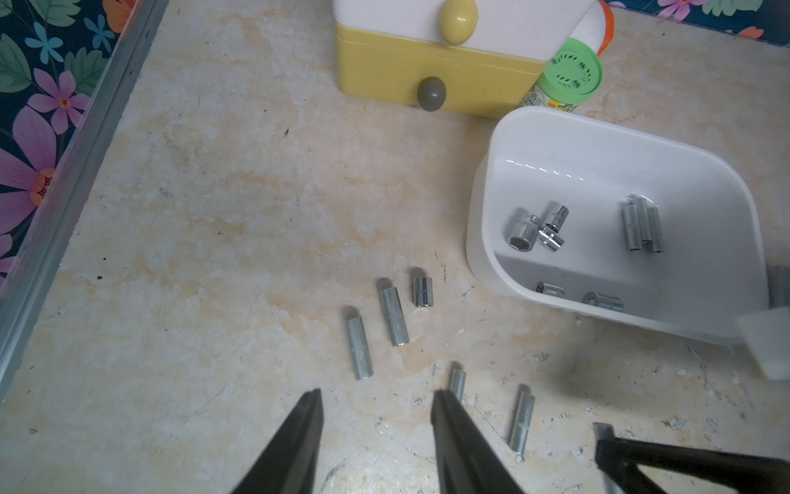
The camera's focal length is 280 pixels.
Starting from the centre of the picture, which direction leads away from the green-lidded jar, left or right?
Left
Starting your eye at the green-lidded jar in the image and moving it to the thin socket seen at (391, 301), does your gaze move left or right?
Left
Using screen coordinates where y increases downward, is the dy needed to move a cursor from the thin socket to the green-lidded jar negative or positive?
Negative
